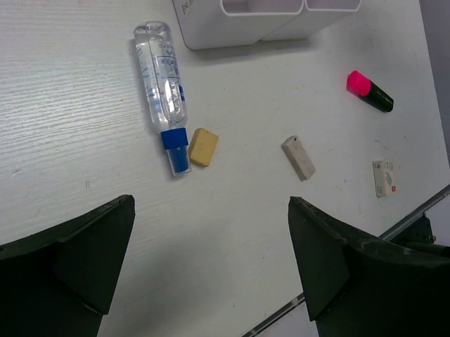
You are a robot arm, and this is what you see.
width (the pink highlighter) - 3 centimeters
the pink highlighter z-depth - 39 centimeters
